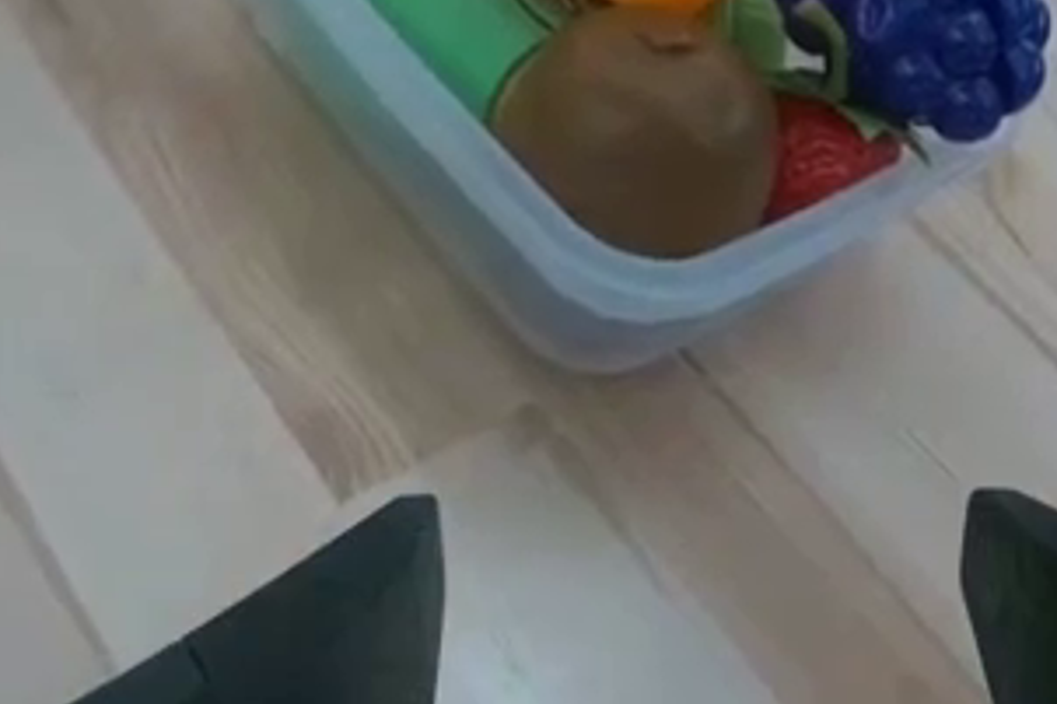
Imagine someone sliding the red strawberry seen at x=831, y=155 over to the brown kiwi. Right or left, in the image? left
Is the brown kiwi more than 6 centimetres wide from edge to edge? No.
